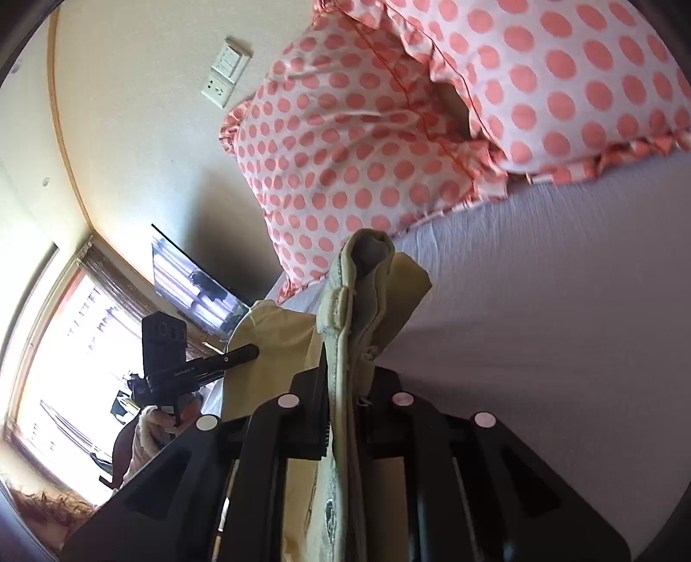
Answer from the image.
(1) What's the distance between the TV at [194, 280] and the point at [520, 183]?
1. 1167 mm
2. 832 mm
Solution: 1.
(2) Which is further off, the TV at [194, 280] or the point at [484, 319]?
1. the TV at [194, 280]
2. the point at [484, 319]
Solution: 1.
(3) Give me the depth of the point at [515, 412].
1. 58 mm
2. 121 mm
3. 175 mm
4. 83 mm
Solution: 2.
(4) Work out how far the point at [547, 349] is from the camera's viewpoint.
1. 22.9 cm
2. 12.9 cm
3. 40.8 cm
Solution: 2.
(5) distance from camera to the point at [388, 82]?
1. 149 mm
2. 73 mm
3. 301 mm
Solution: 3.
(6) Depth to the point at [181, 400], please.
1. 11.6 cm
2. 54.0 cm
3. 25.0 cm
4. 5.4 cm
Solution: 3.
